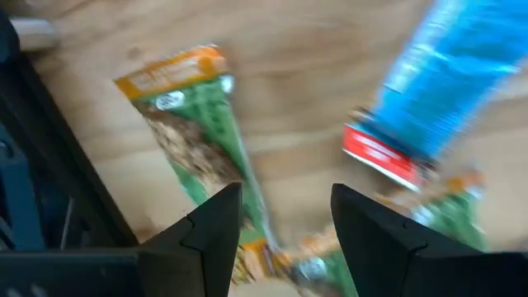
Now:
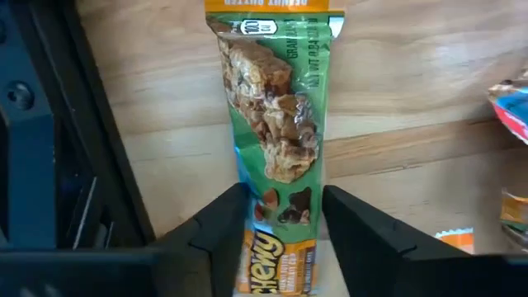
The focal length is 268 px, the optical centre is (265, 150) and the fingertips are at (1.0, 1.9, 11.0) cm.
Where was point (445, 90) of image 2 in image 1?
[328, 112]
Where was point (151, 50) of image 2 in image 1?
[98, 96]
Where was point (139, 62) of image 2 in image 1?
[91, 105]
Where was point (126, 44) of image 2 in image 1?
[79, 91]
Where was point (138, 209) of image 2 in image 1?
[113, 214]
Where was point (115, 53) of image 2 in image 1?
[72, 99]
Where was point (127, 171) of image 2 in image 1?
[100, 187]
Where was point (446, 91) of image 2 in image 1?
[329, 113]
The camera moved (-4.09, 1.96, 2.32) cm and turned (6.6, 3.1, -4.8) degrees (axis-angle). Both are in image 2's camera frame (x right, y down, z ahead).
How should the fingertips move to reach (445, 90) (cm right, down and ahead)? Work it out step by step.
Same point in image 1: (328, 112)
Lens distortion: small
With the camera's turn undone = (328, 112) rotated by (-6.6, -3.1, 4.8) degrees = (314, 148)
Parallax in x = 314 - 445 = -131 px
Pixels from centre = 314 - 265 = 49 px
Depth = (focal length * move right - pixels from centre * move ahead) / parallax = (268 * (-4.09) - 49 * 2.32) / (-131) = (-1096.12 - 113.68) / (-131) = -1209.8 / (-131) = 9.2 cm
Right of the camera = (x - centre x) * depth / focal length = (445 - 265) * 9.2 / 268 = 6.2 cm
Down from the camera = (y - centre y) * depth / focal length = (90 - 150) * 9.2 / 268 = -2.1 cm
Offset = (right, down, depth) - fingertips = (6.2, -2.1, 9.2) - (1.0, 1.9, 11.0) = (5.2, -4.0, -1.8) cm
Between the fingers? no
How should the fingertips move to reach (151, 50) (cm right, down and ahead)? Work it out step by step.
Same point in image 1: (98, 96)
Lens distortion: small
With the camera's turn undone = (98, 96) rotated by (-6.6, -3.1, 4.8) degrees = (85, 112)
Parallax in x = 85 - 151 = -66 px
Pixels from centre = 85 - 265 = -180 px
Depth = (focal length * move right - pixels from centre * move ahead) / parallax = (268 * (-4.09) - (-180) * 2.32) / (-66) = (-1096.12 - (-417.6)) / (-66) = -678.52 / (-66) = 10.3 cm
Right of the camera = (x - centre x) * depth / focal length = (151 - 265) * 10.3 / 268 = -4.4 cm
Down from the camera = (y - centre y) * depth / focal length = (50 - 150) * 10.3 / 268 = -3.8 cm
Offset = (right, down, depth) - fingertips = (-4.4, -3.8, 10.3) - (1.0, 1.9, 11.0) = (-5.4, -5.7, -0.7) cm
Between the fingers? no
